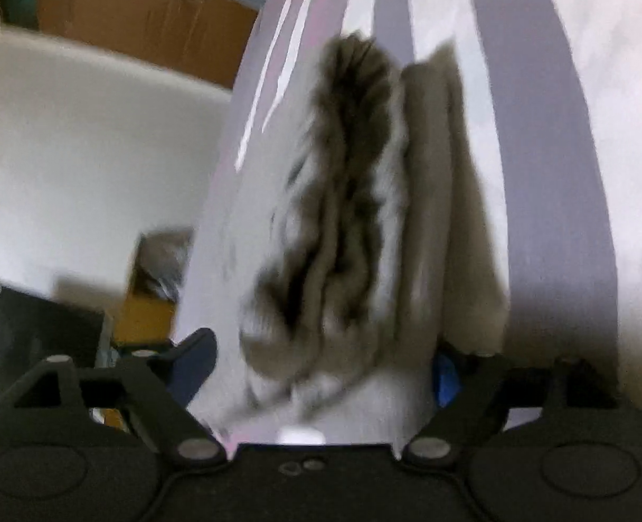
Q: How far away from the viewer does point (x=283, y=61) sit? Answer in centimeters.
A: 42.6 cm
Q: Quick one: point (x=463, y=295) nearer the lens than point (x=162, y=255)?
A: Yep
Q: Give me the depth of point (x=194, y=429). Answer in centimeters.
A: 6.3 cm
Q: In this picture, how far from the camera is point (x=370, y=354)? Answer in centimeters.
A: 12.1 cm
